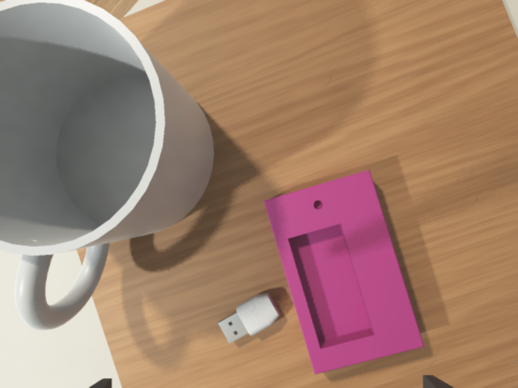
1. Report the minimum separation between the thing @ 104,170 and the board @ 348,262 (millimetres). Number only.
32
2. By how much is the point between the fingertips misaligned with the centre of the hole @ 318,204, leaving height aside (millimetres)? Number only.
61
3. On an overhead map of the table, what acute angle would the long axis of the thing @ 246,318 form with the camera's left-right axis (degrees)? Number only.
30
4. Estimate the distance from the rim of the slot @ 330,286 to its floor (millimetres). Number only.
9
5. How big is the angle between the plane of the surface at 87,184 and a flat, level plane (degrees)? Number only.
0
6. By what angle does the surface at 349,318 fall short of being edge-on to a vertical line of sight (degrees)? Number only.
90
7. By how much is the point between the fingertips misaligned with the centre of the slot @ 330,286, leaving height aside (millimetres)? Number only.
32
